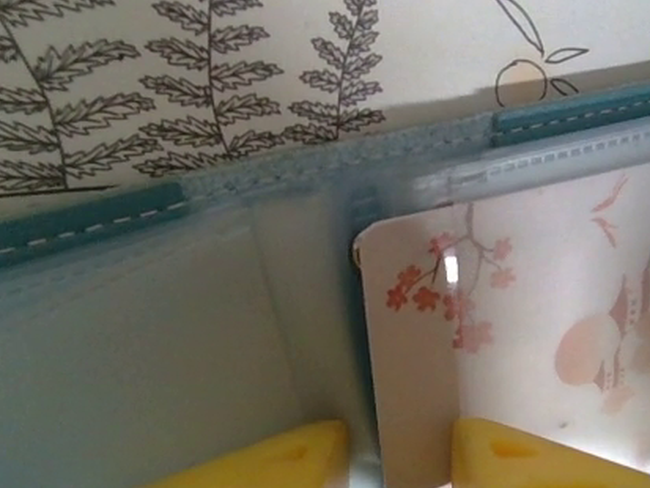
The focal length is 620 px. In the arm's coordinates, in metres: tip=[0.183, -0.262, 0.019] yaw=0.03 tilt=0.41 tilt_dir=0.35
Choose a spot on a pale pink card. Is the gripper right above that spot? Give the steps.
Pale pink card: at (542, 299)
Going straight down, the gripper lands at: (401, 445)
Error right in the image ≈ 0.023 m
Error up in the image ≈ 0.021 m
Image right, in the arm's axes = (cos(yaw), sin(yaw)) = (cos(0.03), sin(0.03)) = (1.000, 0.030)
Image up, in the arm's axes = (-sin(yaw), cos(yaw)) = (-0.030, 1.000)
Move = error right × image right + error up × image up = 0.023 × (1.000, 0.030) + 0.021 × (-0.030, 1.000) = (0.022, 0.022) m
Target = tip + move = (0.183, -0.262) + (0.022, 0.022) = (0.205, -0.240) m
Distance to move = √(0.022² + 0.022²) = 0.031 m
Lined up (within 0.02 m)? 0.031 ≥ 0.02, so no
